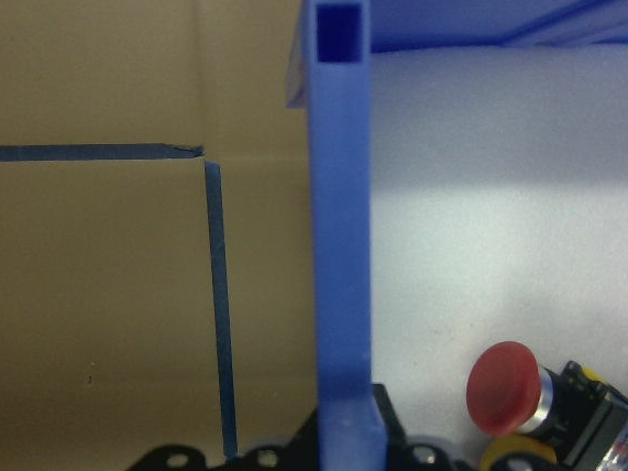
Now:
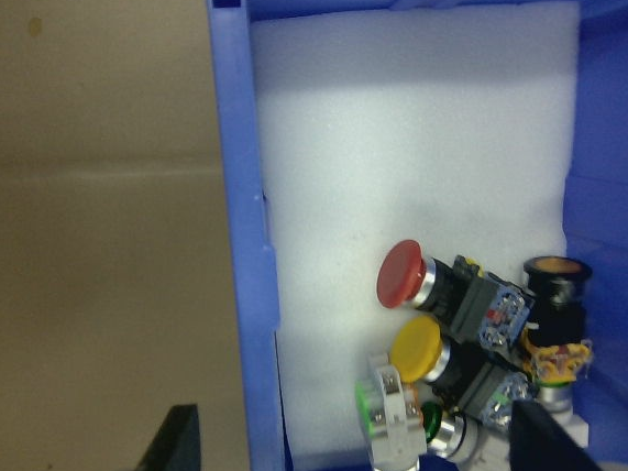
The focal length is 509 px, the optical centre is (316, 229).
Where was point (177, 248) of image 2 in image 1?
out of view
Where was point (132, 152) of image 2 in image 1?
out of view
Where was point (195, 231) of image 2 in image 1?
out of view
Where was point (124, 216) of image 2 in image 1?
out of view
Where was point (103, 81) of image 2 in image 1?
out of view
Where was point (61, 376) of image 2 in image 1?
out of view
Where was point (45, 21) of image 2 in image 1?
out of view
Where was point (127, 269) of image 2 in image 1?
out of view
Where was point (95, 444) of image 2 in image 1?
out of view
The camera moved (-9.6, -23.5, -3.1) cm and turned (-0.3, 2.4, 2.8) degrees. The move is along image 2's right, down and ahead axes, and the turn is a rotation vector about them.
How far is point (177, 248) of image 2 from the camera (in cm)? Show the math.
In image 1: out of view, so can't triangulate
Depth ≈ 28.4 cm
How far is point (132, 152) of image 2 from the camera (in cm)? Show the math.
In image 1: out of view, so can't triangulate
Depth ≈ 27.1 cm
